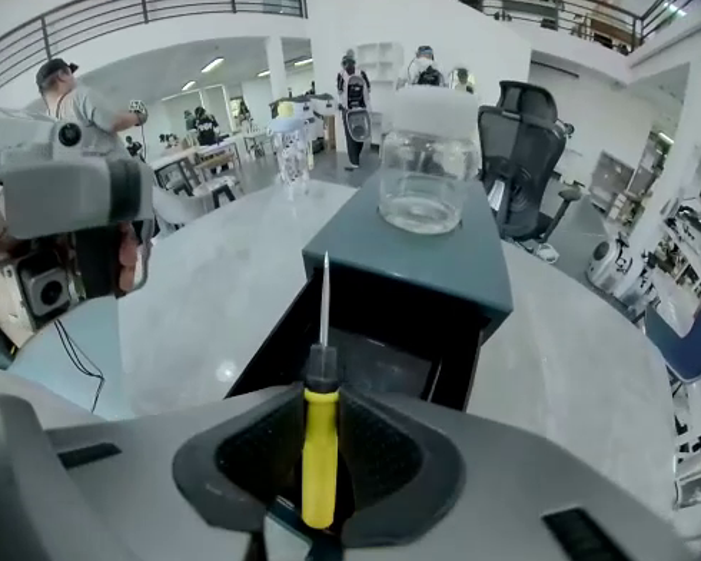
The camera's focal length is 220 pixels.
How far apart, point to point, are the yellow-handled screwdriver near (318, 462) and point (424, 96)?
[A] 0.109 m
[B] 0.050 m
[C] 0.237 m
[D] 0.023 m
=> C
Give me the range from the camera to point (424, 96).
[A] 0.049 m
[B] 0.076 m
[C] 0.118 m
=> C
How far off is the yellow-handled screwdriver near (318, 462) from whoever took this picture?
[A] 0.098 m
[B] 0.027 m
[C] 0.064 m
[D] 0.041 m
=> A
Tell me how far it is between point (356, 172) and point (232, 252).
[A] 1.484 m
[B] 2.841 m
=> B
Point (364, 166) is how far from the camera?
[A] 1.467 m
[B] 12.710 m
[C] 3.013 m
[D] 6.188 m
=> C
